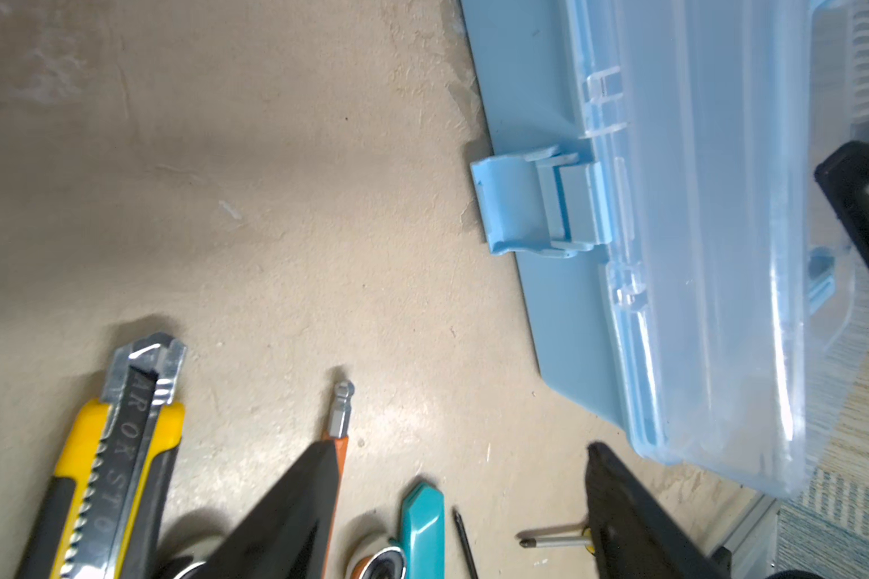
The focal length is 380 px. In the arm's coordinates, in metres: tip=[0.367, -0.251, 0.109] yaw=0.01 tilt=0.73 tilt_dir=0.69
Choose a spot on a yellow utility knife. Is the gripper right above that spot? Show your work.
Yellow utility knife: pixel (89, 552)
Spot straight below the gripper: (336, 363)
Offset right in the image: about -0.080 m
Offset up in the image: about -0.040 m
Image right, in the arm's axes = (cos(yaw), sin(yaw)) = (cos(0.01), sin(0.01)) = (1.000, 0.010)
Image up, in the arm's axes = (-sin(yaw), cos(yaw)) = (-0.010, 1.000)
Move = offset right * image right + offset up * image up = -0.080 * (1.000, 0.010) + (-0.040) * (-0.010, 1.000) = (-0.080, -0.041) m
Goal = tip + move = (0.367, -0.251) + (-0.080, -0.041) = (0.287, -0.292) m
Length of the move = sqrt((-0.080)^2 + (-0.041)^2) = 0.090 m
Lined up (within 0.02 m)? 0.090 >= 0.02, so no
